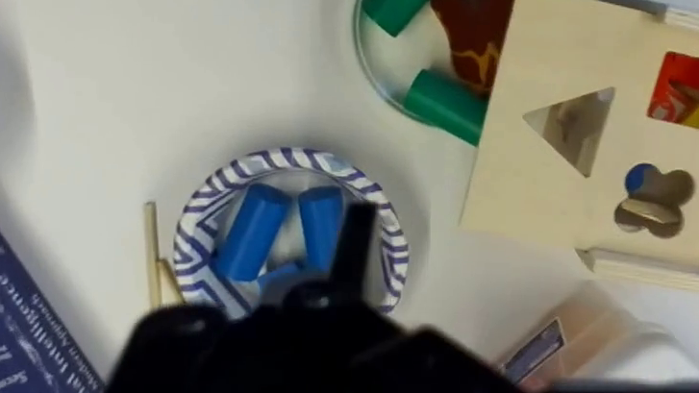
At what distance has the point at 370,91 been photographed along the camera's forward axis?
1.459ft

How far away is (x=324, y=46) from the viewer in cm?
44.5

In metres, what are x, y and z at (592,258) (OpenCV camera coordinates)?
(0.139, 0.036, 0.392)

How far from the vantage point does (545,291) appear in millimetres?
503

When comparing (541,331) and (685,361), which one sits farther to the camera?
(541,331)

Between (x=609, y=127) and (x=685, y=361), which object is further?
(x=685, y=361)

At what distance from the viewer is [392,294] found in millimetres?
474

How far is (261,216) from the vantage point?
45.6 centimetres

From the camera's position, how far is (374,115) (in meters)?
0.46

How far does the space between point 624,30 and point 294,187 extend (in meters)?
0.23

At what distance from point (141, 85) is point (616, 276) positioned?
0.31 metres

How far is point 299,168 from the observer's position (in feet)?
1.45

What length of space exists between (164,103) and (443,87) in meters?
0.18

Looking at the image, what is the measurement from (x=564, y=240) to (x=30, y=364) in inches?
13.55

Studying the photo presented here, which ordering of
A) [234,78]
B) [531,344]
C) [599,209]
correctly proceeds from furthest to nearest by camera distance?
[531,344] → [234,78] → [599,209]

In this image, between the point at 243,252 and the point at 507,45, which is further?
the point at 243,252

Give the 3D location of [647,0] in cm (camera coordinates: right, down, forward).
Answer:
(18.2, -12.0, 40.7)

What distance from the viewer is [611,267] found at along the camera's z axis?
38.9cm

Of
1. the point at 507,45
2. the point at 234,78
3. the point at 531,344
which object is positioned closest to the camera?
the point at 507,45

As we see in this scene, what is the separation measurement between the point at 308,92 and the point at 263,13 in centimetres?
5.6

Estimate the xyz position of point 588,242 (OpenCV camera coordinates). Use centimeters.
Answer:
(14.0, 2.7, 40.2)

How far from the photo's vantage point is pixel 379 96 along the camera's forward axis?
17.56 inches

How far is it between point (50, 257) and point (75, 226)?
28mm
